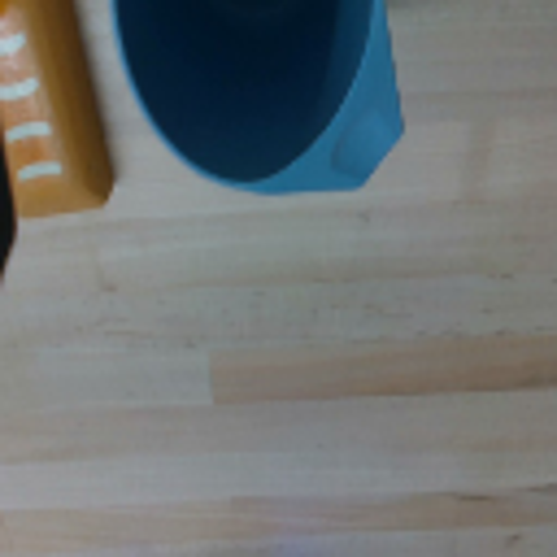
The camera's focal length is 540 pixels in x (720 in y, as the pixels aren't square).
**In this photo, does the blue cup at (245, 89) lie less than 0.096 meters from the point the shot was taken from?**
No.

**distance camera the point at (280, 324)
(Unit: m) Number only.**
0.334

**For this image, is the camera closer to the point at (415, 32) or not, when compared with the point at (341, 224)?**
Yes.

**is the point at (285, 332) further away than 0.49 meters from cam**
No.

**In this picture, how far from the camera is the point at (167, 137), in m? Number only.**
0.168

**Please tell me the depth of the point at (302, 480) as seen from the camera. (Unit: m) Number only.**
0.397

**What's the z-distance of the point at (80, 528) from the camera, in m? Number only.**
0.420

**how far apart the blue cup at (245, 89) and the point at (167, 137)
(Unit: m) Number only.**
0.054

